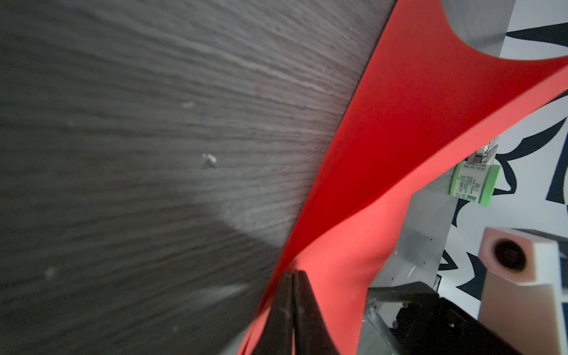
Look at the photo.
Relative to the camera, the point at x=296, y=161 sits at a depth of 3 inches.
The depth of the point at x=435, y=74 is 3 inches.
Out of the point at x=96, y=292 and the point at x=484, y=332, the one further from the camera is the point at x=484, y=332.
